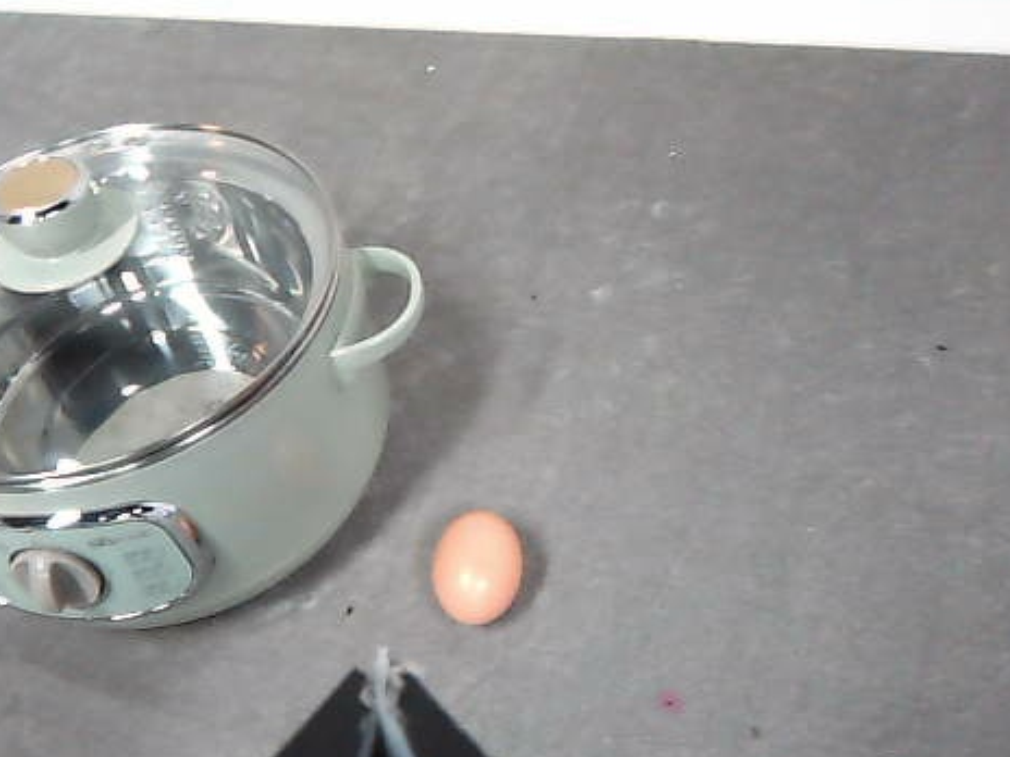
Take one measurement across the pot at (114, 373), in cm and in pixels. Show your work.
Real size ≈ 21.6 cm
Opposite edges: (12, 161), (291, 569)
Size in pixels = sqrt((291 - 12)^2 + (569 - 161)^2) = 494 px
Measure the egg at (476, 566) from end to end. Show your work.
Real size ≈ 5.5 cm
Opposite edges: (476, 510), (476, 623)
Size in pixels = 623 - 510 = 113 px
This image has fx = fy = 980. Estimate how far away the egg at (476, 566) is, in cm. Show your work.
Depth = focal length * real size / size in pixels = 980 * 5.5 / 113 = 47.7 cm
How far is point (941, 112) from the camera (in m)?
0.619
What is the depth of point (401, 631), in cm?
47.3
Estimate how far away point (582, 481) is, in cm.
50.5
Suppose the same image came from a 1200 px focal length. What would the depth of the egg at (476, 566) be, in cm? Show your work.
Depth = focal length * real size / size in pixels = 1200 * 5.5 / 113 = 58.4 cm
